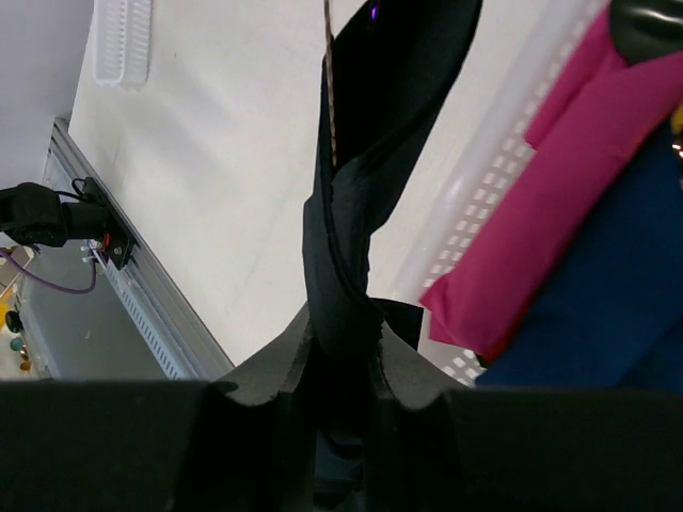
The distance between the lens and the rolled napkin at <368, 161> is 9.0 cm.
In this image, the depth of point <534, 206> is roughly 21.7 cm.
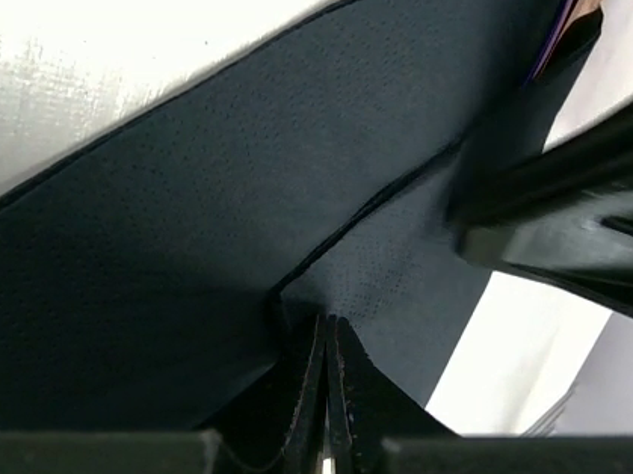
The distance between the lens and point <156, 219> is 9.7 cm.
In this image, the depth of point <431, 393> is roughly 25.2 cm.
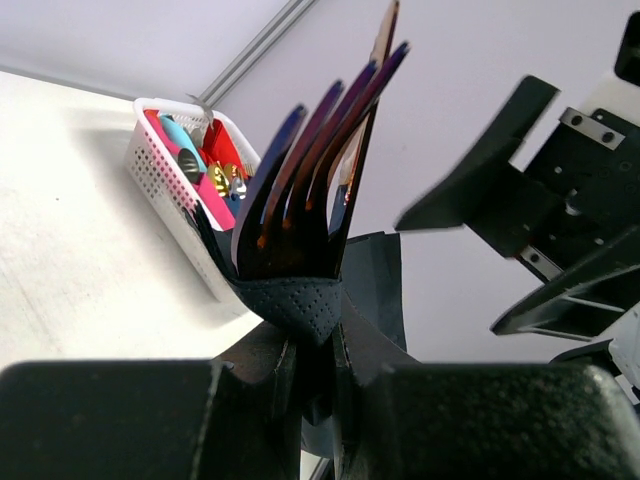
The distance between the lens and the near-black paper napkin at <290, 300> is 9.0 cm.
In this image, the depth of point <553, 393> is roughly 3.2 cm.
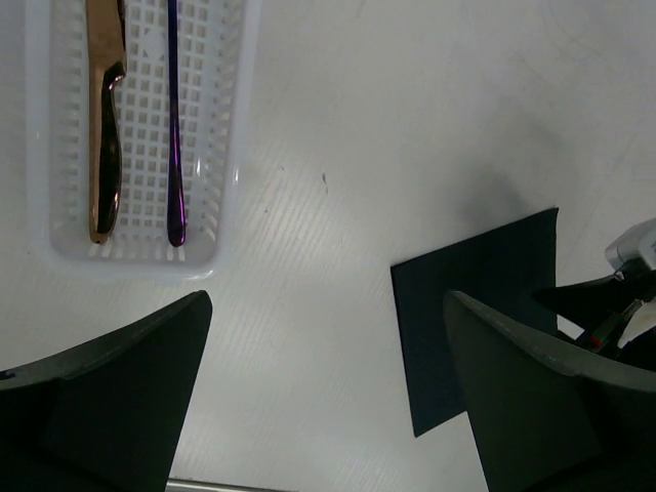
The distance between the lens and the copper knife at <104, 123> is 23.6 cm.
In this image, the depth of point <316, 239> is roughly 31.5 cm.
